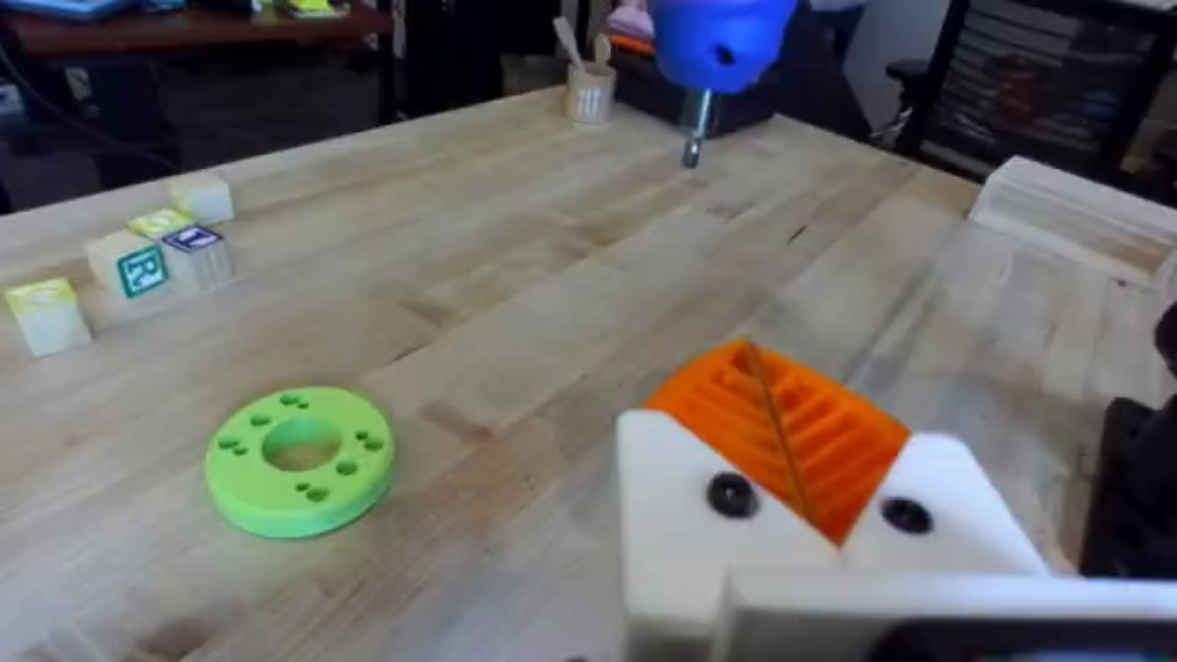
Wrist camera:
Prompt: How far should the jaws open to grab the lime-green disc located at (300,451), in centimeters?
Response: 8.8 cm.

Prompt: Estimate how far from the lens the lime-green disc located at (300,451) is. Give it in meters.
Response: 0.362 m.

